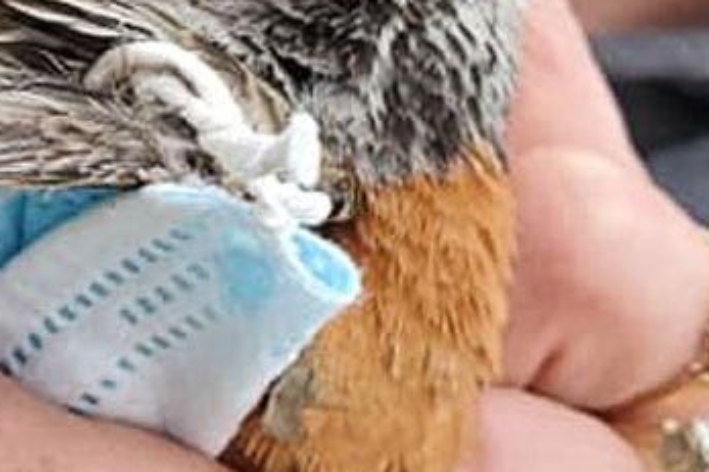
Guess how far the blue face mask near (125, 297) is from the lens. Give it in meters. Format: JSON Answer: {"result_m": 0.248}
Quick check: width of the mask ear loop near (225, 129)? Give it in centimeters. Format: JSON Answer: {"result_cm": 0.5}
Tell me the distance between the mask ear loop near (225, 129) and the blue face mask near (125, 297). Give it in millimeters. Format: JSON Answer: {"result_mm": 15}
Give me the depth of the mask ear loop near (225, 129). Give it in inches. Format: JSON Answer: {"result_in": 9.7}
